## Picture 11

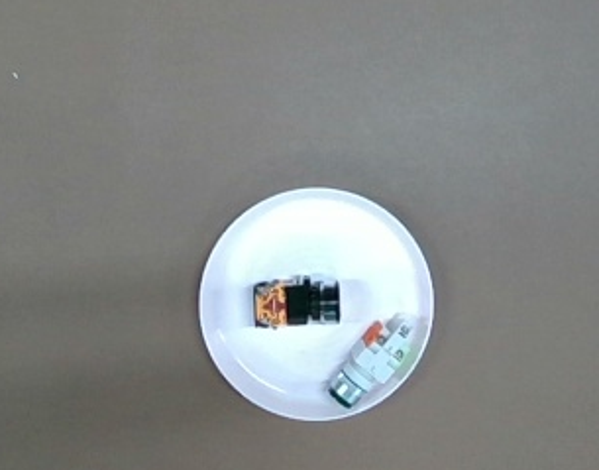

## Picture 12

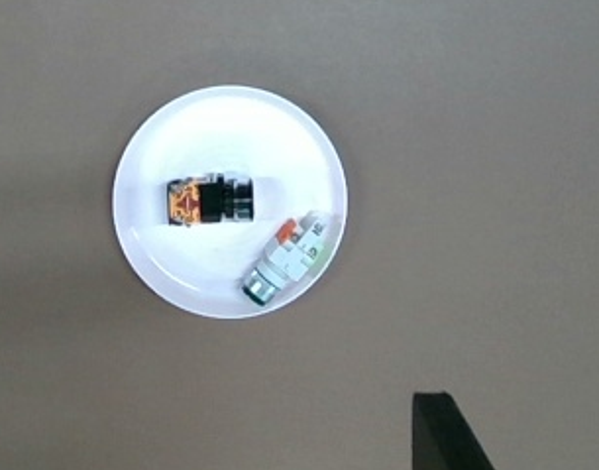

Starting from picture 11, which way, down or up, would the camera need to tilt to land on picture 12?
down

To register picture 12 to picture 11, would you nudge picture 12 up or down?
down

